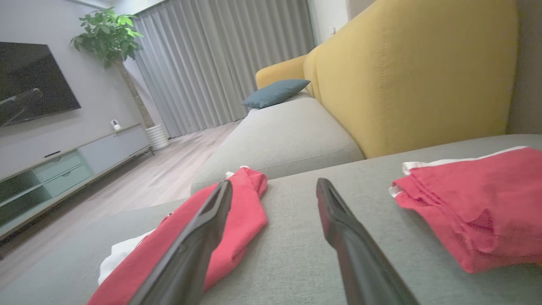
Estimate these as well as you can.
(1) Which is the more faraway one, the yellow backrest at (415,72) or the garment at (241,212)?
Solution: The yellow backrest
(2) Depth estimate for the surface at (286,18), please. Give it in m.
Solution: 3.15 m
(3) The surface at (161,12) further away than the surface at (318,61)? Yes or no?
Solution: Yes
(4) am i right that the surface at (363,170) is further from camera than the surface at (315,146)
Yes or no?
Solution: No
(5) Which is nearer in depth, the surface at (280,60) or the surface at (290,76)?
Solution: The surface at (290,76)
